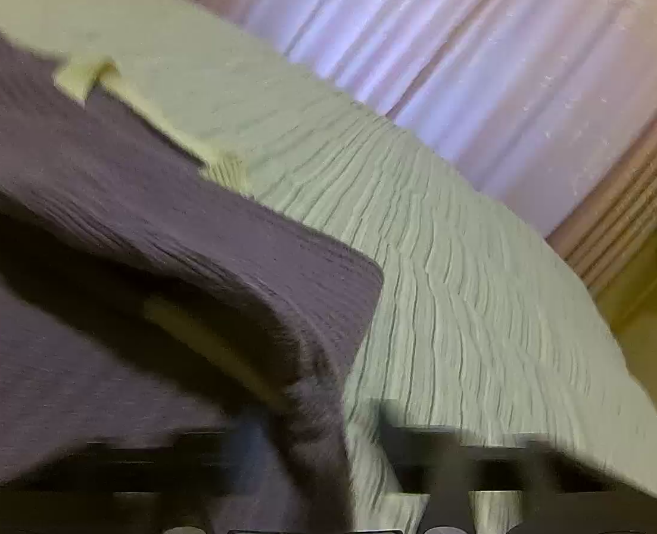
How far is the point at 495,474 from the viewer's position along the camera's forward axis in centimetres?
7.6

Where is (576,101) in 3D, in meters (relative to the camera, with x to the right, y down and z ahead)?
(0.938, -0.640, 1.392)

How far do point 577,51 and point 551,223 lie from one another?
0.695 metres

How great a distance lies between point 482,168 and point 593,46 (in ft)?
2.269

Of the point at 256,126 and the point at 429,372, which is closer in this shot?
the point at 429,372

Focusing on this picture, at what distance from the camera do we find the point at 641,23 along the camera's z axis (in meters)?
1.189

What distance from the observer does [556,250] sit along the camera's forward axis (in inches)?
63.02

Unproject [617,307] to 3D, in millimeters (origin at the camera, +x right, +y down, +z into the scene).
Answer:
(1281, 158, 1637)

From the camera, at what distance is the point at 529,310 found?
1.755 feet

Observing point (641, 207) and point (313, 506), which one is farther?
point (641, 207)

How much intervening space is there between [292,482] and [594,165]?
1755 millimetres

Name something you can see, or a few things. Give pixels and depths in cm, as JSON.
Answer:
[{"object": "bed cover", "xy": [465, 278], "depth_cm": 47.0}]

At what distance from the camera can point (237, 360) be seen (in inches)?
5.77

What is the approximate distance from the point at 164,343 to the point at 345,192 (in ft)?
1.093

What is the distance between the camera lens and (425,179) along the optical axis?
2.439ft

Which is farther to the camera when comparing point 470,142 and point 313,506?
point 470,142

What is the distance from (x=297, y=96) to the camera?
0.700 metres

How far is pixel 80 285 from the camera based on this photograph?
139 mm
